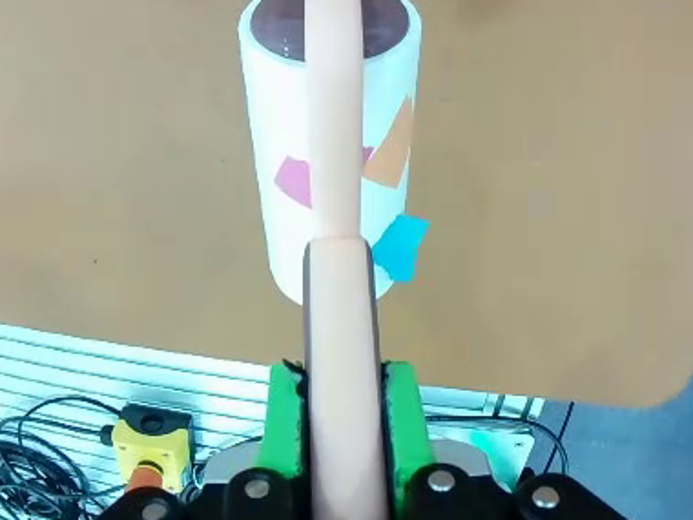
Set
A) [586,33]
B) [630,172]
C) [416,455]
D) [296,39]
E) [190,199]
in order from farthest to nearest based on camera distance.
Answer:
1. [190,199]
2. [630,172]
3. [586,33]
4. [296,39]
5. [416,455]

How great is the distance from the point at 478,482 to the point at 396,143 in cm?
9.4

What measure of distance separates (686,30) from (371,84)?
0.27 meters

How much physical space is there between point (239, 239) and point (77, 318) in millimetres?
169

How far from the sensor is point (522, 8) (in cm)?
33.4

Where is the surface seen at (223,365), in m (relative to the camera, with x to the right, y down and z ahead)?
(-0.114, 0.098, 0.597)

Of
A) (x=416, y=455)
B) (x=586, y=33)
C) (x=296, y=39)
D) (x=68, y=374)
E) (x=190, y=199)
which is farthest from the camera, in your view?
(x=68, y=374)

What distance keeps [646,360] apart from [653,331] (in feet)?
0.10

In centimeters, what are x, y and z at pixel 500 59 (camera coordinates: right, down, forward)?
(8.6, -11.3, 35.2)

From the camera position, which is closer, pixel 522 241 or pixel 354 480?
pixel 354 480

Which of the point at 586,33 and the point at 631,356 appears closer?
the point at 586,33

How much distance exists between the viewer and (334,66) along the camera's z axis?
0.14 metres

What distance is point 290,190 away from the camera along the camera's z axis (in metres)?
0.17

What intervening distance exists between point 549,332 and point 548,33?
214 millimetres

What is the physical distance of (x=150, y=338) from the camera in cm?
50.1

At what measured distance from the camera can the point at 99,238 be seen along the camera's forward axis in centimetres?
45.4

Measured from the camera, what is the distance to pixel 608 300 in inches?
17.03

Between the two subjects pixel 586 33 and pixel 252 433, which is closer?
pixel 586 33

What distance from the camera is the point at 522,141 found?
37.8 cm

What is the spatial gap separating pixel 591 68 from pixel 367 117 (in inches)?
9.61

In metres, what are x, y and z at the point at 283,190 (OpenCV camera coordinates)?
(-0.017, -0.018, 0.172)

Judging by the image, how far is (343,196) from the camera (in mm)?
157

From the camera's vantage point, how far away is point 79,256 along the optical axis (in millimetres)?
466
